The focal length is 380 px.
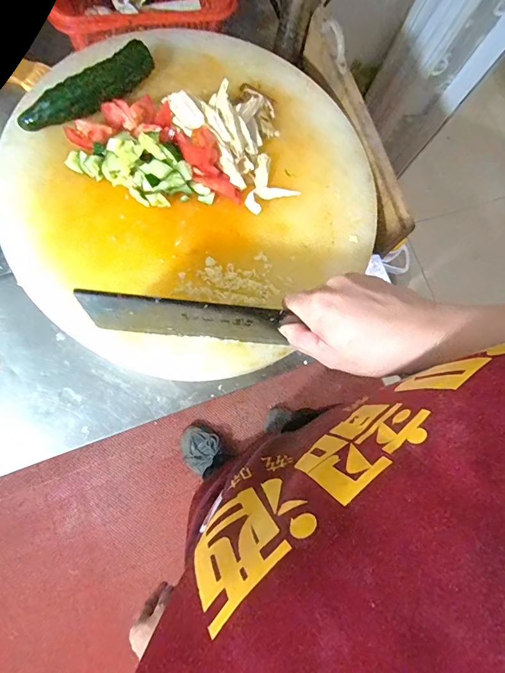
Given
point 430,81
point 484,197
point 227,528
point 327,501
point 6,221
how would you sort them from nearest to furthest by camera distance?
1. point 327,501
2. point 227,528
3. point 6,221
4. point 430,81
5. point 484,197

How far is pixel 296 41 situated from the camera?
1.685ft

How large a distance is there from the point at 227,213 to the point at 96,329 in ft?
0.614

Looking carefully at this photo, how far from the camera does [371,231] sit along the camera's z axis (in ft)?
1.450

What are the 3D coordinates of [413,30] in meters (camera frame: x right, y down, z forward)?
(0.345, -0.656, 0.821)

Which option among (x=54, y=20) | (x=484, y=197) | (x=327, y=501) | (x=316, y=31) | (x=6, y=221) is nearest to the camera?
(x=327, y=501)

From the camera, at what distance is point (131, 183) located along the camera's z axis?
0.409 m

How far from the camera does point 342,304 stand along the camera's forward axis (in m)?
0.273

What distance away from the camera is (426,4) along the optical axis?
2.506ft

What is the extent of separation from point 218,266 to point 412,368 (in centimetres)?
22.9

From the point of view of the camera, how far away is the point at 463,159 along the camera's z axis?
1.683 meters

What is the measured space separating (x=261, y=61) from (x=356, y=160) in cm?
16.9

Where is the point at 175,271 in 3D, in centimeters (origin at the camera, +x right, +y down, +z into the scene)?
(-8.1, -6.8, 40.3)

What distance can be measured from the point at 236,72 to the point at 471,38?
635 millimetres

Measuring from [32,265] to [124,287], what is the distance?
0.294 feet

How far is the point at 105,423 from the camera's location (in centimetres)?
42.8

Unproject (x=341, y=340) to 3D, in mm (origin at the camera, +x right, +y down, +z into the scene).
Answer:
(64, 3, 274)

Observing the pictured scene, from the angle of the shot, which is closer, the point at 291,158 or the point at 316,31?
the point at 291,158

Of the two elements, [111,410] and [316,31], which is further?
[316,31]

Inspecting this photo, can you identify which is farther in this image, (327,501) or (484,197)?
(484,197)

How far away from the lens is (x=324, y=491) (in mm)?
174

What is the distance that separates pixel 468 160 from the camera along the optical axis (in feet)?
5.497

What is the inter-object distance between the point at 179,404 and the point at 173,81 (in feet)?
1.223
